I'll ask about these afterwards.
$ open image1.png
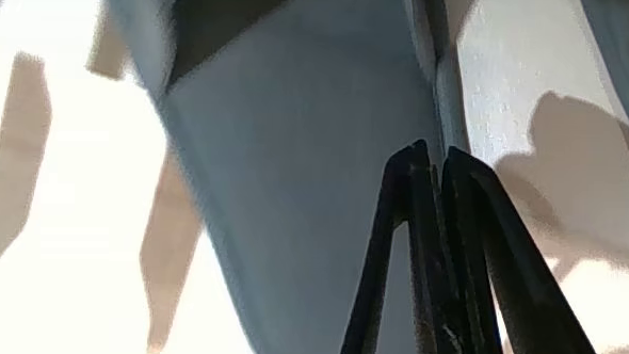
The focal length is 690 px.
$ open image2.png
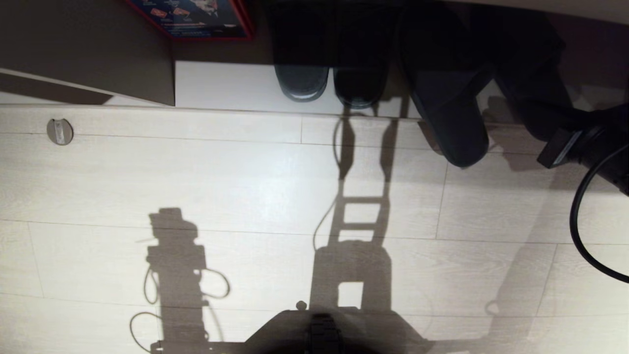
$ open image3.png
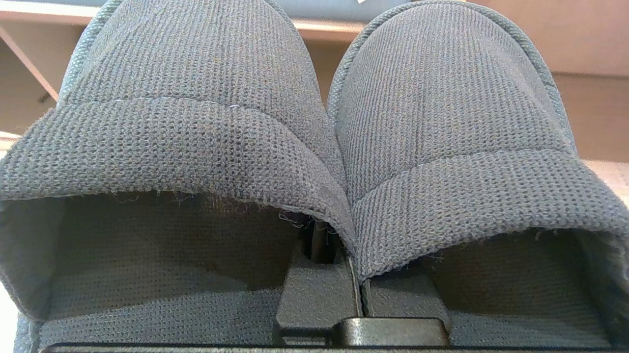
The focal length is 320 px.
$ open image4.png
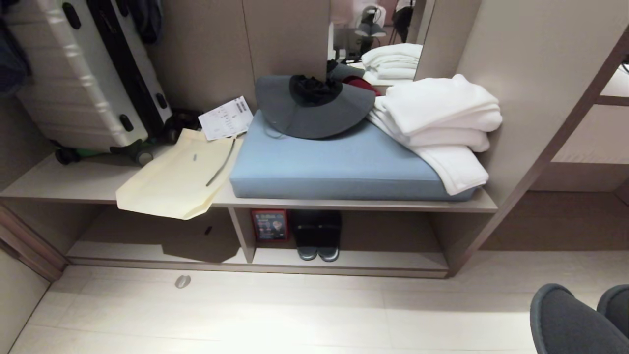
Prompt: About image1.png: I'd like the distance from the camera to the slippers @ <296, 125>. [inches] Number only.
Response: 7.7

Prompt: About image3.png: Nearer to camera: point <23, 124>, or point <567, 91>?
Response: point <23, 124>

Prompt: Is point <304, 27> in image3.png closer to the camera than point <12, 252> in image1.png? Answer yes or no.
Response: no

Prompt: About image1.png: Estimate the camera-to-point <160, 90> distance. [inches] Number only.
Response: 8.0

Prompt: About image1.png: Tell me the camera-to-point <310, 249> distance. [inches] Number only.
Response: 7.8

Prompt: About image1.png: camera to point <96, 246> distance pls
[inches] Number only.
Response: 12.9

